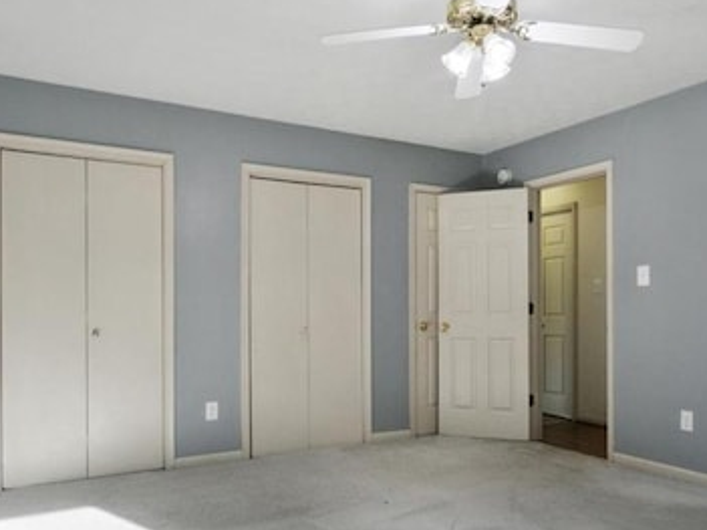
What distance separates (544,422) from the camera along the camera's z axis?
556cm

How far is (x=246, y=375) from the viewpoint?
4341mm

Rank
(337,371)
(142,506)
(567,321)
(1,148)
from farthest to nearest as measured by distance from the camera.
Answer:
(567,321) → (337,371) → (1,148) → (142,506)

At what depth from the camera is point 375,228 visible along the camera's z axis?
486 cm

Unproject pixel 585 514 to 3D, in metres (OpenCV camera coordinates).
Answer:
(1.15, 1.24, 2.88)

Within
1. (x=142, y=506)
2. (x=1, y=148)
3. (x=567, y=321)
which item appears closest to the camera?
(x=142, y=506)

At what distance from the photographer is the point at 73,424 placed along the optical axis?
3847 millimetres

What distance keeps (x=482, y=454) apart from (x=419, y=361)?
101 centimetres

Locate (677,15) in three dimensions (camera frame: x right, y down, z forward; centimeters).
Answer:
(148, -113, 279)

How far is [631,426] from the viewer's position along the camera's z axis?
3846 mm

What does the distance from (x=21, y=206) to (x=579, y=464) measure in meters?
3.79

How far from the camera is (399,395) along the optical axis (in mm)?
4855

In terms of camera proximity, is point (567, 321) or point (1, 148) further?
point (567, 321)

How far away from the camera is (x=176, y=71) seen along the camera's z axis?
3.70 meters

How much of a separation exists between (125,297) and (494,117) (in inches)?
108

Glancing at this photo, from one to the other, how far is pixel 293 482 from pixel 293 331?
4.01 ft

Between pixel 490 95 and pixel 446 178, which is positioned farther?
pixel 446 178

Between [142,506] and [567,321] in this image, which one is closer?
[142,506]

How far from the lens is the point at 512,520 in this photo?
9.26ft

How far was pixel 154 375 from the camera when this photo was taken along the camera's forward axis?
407 cm

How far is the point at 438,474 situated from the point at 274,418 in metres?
1.31

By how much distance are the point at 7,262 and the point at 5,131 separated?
0.75 m

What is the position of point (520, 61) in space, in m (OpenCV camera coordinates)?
(0.92, -1.09, 3.39)
